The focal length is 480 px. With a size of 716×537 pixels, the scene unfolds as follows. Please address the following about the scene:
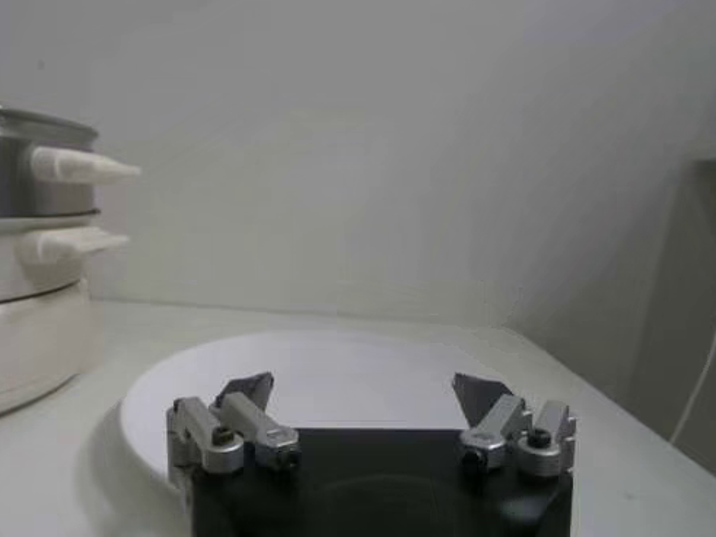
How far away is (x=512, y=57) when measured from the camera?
0.663 metres

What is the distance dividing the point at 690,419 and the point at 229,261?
0.746 m

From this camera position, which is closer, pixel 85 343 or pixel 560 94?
pixel 85 343

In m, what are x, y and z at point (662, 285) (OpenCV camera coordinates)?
(0.451, 0.025, 0.726)

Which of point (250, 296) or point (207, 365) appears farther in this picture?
point (250, 296)

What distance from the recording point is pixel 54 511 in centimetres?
24.9

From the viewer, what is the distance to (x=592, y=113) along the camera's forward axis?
2.224ft

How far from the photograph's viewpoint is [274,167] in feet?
2.255

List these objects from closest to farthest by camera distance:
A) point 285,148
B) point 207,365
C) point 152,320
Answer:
point 207,365 → point 152,320 → point 285,148

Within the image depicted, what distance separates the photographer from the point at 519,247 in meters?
0.710

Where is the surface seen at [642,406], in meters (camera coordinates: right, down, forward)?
(0.443, 0.215, 0.762)

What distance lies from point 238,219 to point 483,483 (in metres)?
0.611

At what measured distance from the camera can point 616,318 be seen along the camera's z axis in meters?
0.734

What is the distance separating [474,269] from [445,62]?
0.954 ft

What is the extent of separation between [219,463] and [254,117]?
614mm

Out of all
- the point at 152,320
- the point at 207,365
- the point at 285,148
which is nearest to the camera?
the point at 207,365

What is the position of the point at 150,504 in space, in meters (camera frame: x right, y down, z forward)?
(-0.115, 0.130, 0.261)

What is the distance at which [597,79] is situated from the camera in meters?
0.670

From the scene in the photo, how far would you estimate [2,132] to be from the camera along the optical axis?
1.030 ft

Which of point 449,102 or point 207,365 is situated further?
point 449,102

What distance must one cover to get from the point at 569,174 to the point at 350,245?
0.325 meters

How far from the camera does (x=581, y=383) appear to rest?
1.688 ft

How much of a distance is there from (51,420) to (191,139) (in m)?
0.449
